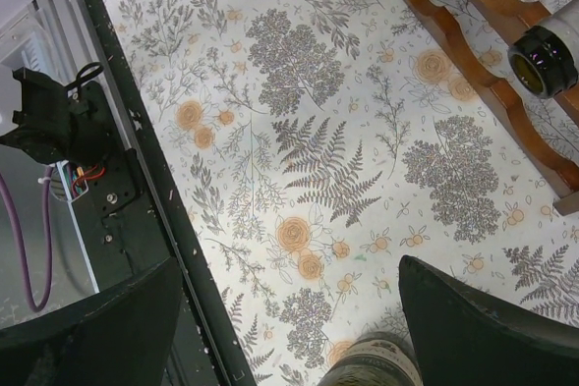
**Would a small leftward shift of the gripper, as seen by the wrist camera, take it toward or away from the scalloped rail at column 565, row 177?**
away from

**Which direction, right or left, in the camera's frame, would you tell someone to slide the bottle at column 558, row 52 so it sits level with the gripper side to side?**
left

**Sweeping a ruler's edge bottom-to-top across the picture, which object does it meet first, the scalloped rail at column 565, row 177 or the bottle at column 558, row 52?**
the scalloped rail

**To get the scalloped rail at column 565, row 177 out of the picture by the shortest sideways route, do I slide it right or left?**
right

